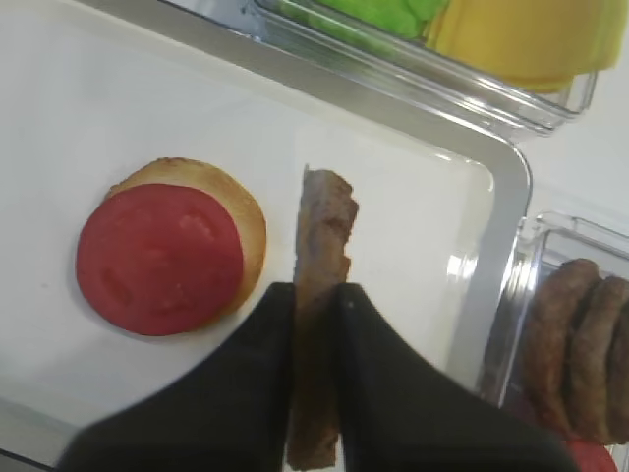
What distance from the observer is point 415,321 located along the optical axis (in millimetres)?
292

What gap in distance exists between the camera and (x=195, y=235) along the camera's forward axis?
256 mm

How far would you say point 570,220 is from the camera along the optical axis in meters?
0.274

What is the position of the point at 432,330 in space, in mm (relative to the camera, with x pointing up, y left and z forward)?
(-67, -70, 292)

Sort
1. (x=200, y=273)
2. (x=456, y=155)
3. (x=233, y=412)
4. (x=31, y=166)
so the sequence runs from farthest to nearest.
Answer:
(x=456, y=155)
(x=31, y=166)
(x=200, y=273)
(x=233, y=412)

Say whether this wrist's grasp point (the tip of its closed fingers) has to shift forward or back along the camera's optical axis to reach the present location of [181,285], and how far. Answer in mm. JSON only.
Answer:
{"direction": "forward", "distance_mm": 130}

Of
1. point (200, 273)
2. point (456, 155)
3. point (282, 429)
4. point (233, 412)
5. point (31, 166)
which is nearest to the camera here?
point (233, 412)

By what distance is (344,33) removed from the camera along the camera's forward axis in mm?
258

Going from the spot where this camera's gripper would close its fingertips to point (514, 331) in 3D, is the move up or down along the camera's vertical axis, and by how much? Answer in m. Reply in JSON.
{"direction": "down", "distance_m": 0.033}

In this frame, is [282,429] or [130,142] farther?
[130,142]

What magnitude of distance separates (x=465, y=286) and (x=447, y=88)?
12.1 centimetres

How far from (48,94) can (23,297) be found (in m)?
0.118

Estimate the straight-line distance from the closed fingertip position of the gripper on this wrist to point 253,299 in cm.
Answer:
16.3

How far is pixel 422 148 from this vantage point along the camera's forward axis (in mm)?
312

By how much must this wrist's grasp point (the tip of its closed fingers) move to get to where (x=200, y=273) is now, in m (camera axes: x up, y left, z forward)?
(-0.003, 0.062, 0.133)

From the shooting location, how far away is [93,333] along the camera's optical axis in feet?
0.872

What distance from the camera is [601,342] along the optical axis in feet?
0.795

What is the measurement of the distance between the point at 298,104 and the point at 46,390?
0.710 feet

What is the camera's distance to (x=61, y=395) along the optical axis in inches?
10.17

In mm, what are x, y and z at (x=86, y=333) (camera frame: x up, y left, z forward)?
(-62, 126, 265)

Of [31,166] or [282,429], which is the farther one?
[31,166]

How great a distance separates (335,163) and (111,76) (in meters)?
0.146

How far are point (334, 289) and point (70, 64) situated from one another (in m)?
0.257

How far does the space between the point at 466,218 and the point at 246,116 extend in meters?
0.154

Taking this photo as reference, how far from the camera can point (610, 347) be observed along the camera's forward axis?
0.794 ft

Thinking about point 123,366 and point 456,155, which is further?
point 456,155

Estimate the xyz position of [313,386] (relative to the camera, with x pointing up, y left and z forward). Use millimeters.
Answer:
(-40, 1, 116)
